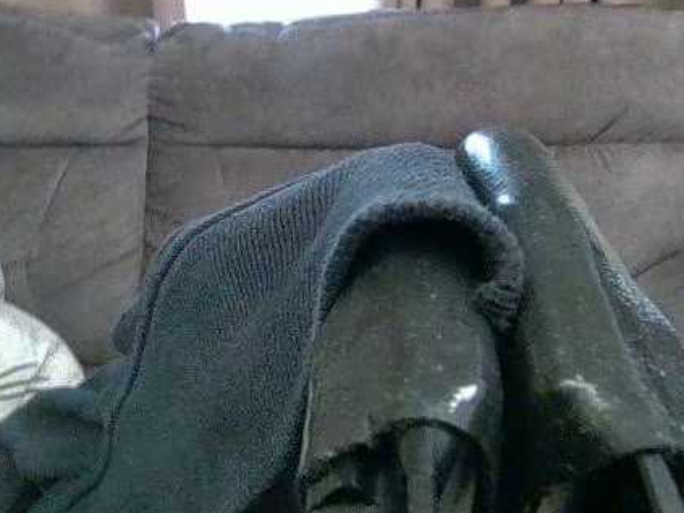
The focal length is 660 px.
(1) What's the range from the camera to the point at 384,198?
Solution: 3 inches
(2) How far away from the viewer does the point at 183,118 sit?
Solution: 37 inches
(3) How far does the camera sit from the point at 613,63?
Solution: 38 inches
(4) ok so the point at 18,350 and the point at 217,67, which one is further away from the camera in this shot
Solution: The point at 217,67
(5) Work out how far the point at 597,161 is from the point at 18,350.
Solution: 32 inches
